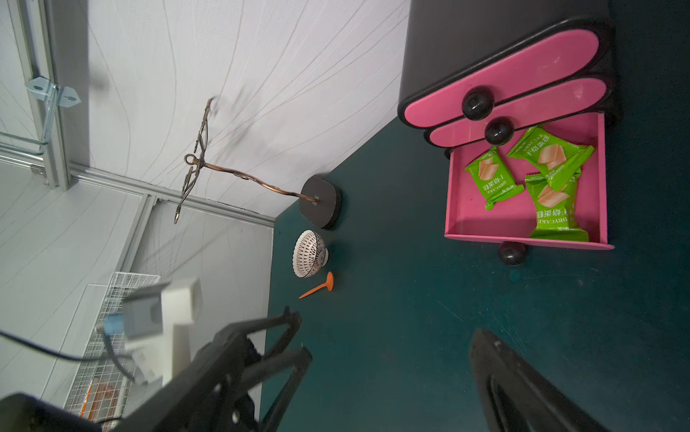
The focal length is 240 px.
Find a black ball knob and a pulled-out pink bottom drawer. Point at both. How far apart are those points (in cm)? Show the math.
Black ball knob: at (478, 102), depth ≈ 24.5 cm
Pulled-out pink bottom drawer: at (509, 222), depth ≈ 33.5 cm
Gap in the image plane ≈ 14.8 cm
Depth gap = 33.5 − 24.5 = 9.0 cm
Distance = √(gap in the image plane² + depth gap²) = √(14.8² + 9.0²) = 17.3 cm
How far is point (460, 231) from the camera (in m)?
0.376
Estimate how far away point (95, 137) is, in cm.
56.6
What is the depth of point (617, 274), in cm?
25.2
